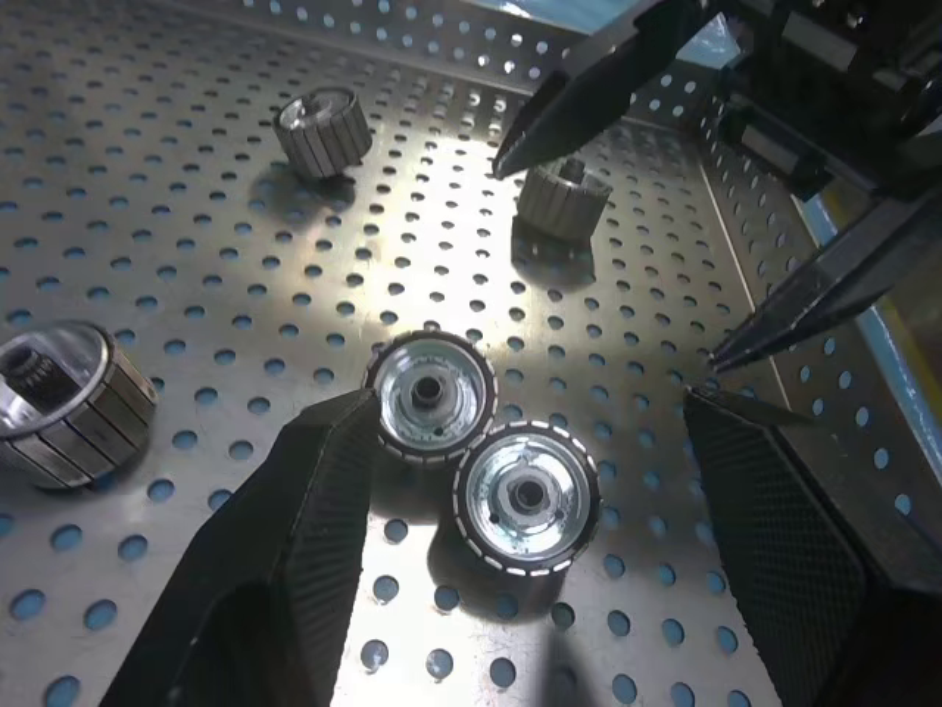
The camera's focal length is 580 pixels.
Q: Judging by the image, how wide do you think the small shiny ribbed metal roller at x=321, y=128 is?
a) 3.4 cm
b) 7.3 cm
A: a)
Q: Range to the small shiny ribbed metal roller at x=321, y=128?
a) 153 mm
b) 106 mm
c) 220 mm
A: c)
